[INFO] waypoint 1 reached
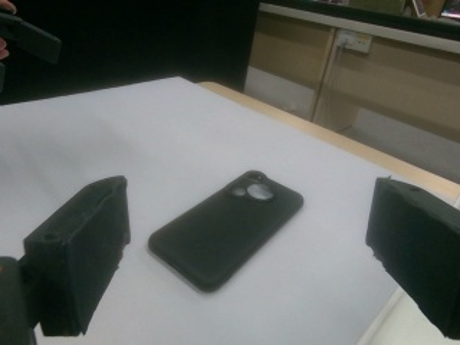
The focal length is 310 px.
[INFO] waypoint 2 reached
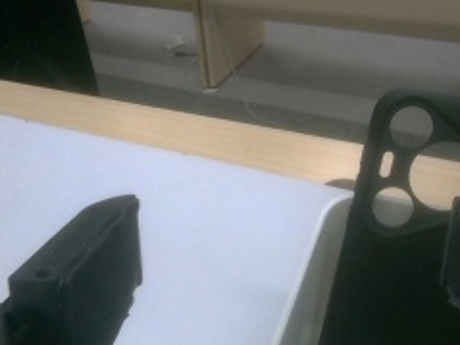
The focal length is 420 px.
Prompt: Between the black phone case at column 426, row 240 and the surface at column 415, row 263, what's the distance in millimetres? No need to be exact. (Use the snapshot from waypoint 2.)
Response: The black phone case at column 426, row 240 and the surface at column 415, row 263 are 12 millimeters apart.

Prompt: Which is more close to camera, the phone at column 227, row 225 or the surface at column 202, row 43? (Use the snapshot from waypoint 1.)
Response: Of the two, the phone at column 227, row 225 and the surface at column 202, row 43, the one nearest the camera is the phone at column 227, row 225.

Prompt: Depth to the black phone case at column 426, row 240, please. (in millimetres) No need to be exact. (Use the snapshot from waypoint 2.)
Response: From where the picture was taken, the black phone case at column 426, row 240 is about 176 millimeters away.

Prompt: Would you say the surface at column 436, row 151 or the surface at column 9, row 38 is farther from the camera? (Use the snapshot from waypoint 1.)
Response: Between the surface at column 9, row 38 and the surface at column 436, row 151, the one that lies farther from the camera is the surface at column 436, row 151.

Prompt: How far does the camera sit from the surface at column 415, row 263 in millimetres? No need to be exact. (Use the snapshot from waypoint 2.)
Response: The surface at column 415, row 263 is at a depth of 179 millimeters.

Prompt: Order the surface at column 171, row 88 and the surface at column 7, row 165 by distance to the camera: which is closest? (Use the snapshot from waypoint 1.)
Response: Of the surface at column 171, row 88 and the surface at column 7, row 165, the camera is closer to the surface at column 7, row 165.

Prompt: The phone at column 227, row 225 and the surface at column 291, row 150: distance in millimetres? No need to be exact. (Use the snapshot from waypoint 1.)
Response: The segment joining the phone at column 227, row 225 and the surface at column 291, row 150 has a length of 201 millimeters.

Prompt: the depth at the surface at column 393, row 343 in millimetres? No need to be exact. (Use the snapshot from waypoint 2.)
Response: The range from the camera to the surface at column 393, row 343 is 185 millimeters.

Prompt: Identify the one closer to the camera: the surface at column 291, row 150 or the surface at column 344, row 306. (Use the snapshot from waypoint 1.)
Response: Of the surface at column 291, row 150 and the surface at column 344, row 306, nearest the camera position is the surface at column 344, row 306.

